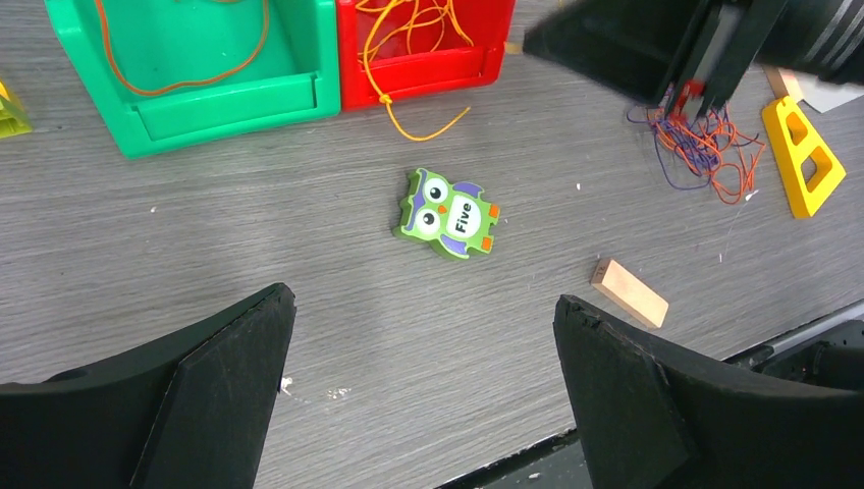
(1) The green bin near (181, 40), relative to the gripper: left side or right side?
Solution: Left.
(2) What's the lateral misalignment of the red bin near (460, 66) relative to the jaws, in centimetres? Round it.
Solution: Right 2 centimetres.
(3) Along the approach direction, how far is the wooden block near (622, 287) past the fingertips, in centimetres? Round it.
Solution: ~13 centimetres.
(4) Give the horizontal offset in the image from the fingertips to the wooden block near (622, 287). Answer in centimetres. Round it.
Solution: Right 16 centimetres.
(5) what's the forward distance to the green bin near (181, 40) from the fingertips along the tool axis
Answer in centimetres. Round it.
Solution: ~19 centimetres.
